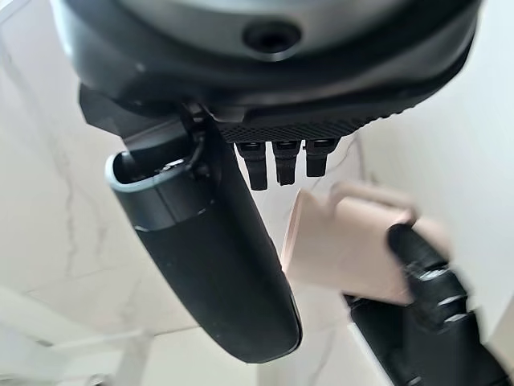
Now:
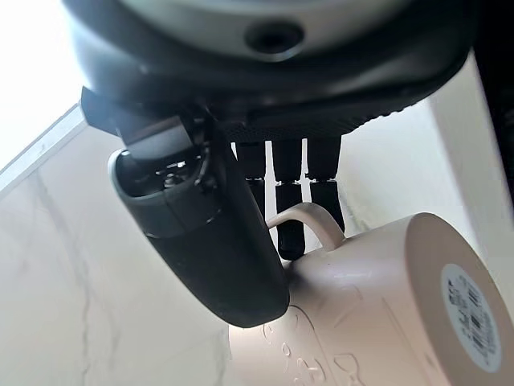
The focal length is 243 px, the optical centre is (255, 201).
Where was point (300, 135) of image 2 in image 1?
on the gripper
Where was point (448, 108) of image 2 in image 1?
out of view
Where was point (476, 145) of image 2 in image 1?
out of view
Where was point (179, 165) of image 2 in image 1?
moved
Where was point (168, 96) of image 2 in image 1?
on the gripper
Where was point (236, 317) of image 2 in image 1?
on the gripper
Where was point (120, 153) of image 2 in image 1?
on the gripper
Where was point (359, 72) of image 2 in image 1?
on the gripper
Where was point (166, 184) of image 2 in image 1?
moved
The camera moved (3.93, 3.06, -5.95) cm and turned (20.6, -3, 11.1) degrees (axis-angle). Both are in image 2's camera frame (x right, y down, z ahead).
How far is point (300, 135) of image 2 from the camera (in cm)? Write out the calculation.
In image 1: it moves with the camera, so can't triangulate
Depth ≈ 8.2 cm
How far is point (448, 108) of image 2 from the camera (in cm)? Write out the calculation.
In image 1: out of view, so can't triangulate
Depth ≈ 19.0 cm
